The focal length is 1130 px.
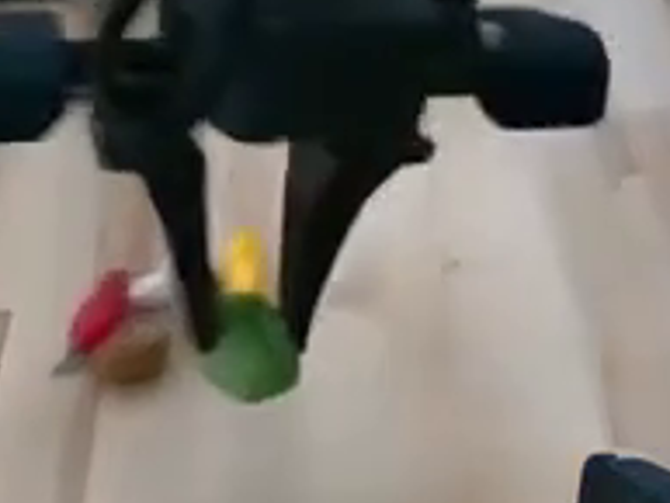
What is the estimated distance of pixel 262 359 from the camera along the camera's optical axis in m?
0.346

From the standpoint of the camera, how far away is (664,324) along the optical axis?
1.440 feet

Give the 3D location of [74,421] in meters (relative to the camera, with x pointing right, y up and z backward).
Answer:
(-0.098, -0.064, -0.409)

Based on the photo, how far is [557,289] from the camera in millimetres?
455

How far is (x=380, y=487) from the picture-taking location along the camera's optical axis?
383 millimetres

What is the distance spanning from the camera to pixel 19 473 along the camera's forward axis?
0.390m

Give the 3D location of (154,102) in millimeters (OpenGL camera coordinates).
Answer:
(-48, 39, -292)

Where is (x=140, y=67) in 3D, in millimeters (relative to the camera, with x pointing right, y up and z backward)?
(-52, 49, -296)

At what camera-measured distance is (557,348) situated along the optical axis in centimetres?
43.1

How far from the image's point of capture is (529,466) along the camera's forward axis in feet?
1.274

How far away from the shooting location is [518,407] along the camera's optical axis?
40.9 cm

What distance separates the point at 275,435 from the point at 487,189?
0.534 ft

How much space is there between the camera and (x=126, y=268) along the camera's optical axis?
1.553 ft
